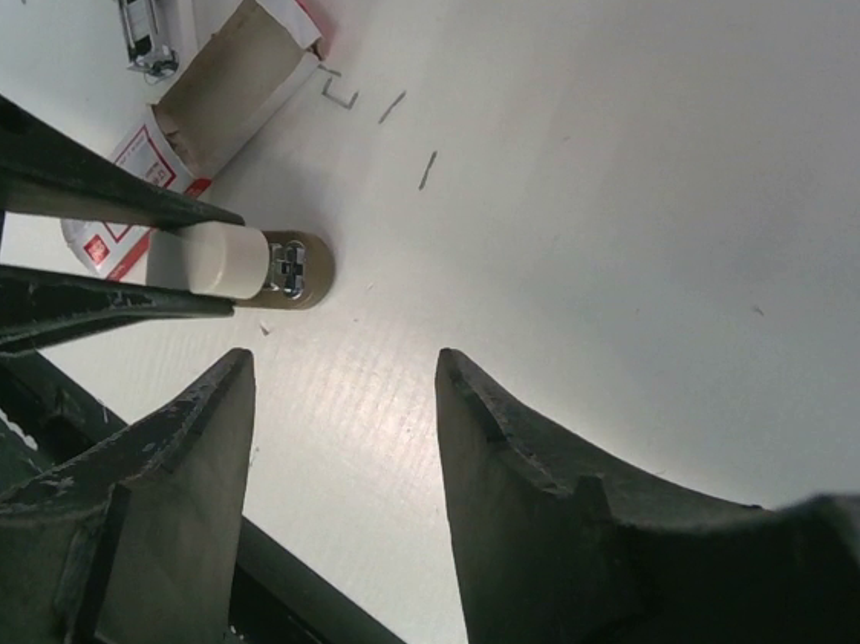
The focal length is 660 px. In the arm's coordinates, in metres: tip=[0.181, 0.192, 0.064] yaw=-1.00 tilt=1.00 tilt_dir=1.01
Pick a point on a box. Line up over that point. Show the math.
Box: pixel (248, 69)
Where the gripper would land: (455, 337)
Gap right in the picture: about -0.082 m
Gap up in the picture: about 0.094 m
Picture right, in the arm's axes = (cos(yaw), sin(yaw)) = (cos(-1.00), sin(-1.00)) = (0.540, -0.841)
Picture up, in the arm's axes = (-sin(yaw), cos(yaw)) = (0.841, 0.540)
Move = gap right * picture right + gap up * picture up = -0.082 * (0.540, -0.841) + 0.094 * (0.841, 0.540) = (0.035, 0.120) m
Goal = tip + move = (0.181, 0.192) + (0.035, 0.120) = (0.216, 0.312) m
Length of the move = sqrt(0.035^2 + 0.120^2) = 0.125 m
Lined up before the move (within 0.02 m)? 0.125 >= 0.02, so no
